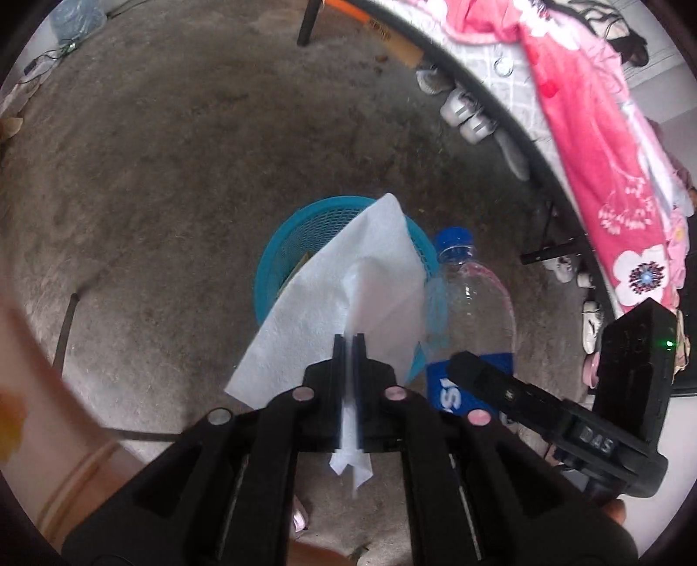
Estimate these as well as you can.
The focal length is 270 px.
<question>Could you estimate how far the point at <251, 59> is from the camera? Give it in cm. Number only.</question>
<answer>54.4</answer>
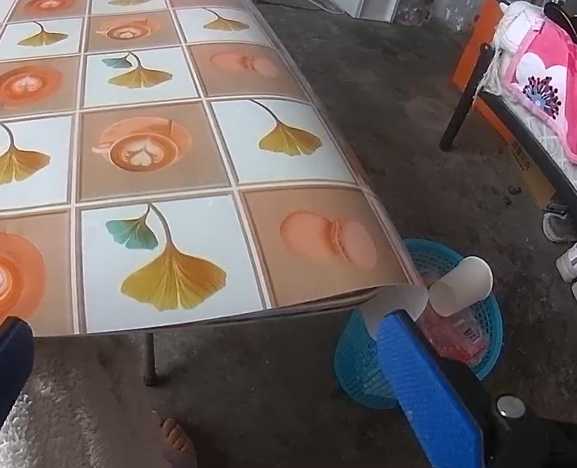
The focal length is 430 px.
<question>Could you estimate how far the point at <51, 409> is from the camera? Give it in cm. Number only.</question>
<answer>17.6</answer>
